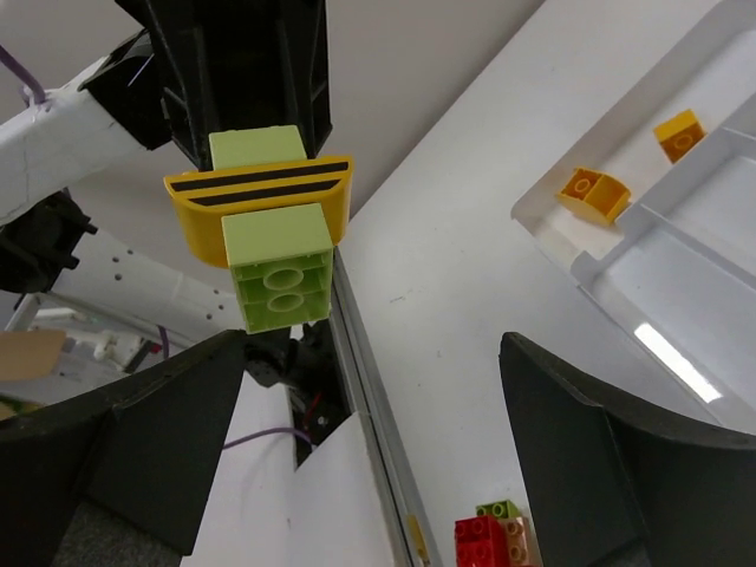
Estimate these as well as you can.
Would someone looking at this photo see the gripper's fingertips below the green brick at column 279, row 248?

Yes

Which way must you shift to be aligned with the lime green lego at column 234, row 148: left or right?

Left

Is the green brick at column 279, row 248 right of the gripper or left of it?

Left

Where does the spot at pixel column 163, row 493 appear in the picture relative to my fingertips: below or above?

Below

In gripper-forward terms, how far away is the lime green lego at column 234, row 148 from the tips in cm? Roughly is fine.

6 centimetres

